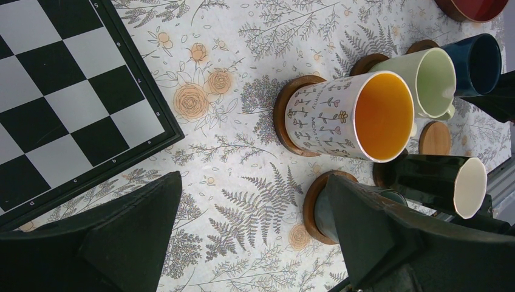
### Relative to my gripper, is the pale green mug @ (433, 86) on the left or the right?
right

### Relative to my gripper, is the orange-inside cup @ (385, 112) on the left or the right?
right

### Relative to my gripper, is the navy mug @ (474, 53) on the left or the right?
right

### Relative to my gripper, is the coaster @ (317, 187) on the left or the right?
right

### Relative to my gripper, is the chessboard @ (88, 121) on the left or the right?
left

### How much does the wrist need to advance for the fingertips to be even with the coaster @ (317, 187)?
11.5cm

